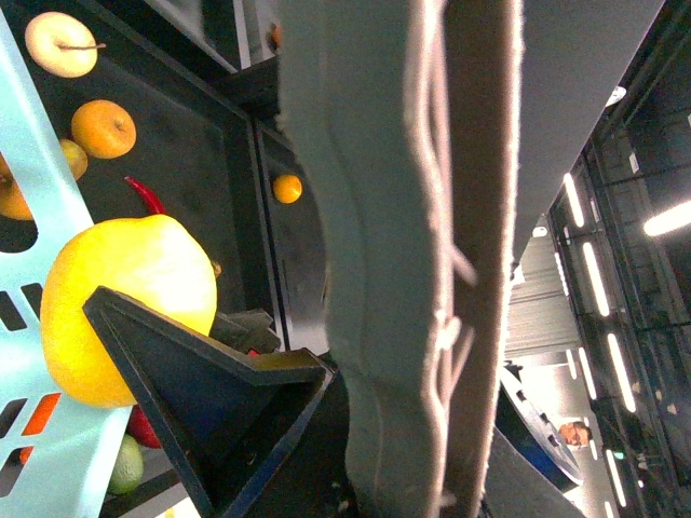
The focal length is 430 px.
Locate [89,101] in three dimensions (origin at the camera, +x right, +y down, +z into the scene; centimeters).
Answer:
(-38.6, -24.3, 64.4)

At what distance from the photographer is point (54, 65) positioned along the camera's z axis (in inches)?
22.27

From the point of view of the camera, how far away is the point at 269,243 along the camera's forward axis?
946 millimetres

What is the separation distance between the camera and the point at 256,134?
3.269ft

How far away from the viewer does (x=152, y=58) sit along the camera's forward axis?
71.4 cm

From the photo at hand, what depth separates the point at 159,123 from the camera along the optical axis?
0.778m

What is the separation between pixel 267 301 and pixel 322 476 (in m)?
0.860

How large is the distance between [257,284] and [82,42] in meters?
0.512

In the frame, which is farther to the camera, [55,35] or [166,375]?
[55,35]

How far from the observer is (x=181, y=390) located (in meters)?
0.129

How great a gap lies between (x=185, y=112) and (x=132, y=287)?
2.687ft

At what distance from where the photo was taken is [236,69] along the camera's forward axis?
100.8 centimetres

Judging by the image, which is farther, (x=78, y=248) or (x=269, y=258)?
(x=269, y=258)

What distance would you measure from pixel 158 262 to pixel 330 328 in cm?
10.9

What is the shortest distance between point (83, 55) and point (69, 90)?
0.219 ft

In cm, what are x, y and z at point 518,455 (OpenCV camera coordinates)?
(2.7, 3.0, 6.7)

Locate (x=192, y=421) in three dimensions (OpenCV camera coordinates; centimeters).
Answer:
(-4.5, 4.8, 12.8)

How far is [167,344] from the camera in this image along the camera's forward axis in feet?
0.424

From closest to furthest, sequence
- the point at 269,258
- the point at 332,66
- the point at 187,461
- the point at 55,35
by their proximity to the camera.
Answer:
the point at 332,66 < the point at 187,461 < the point at 55,35 < the point at 269,258

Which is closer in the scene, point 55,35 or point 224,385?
point 224,385

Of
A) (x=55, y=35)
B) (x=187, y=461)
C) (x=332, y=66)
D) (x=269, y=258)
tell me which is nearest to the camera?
(x=332, y=66)

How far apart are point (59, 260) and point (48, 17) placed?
0.583 m

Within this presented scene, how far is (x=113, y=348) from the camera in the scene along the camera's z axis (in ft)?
0.414
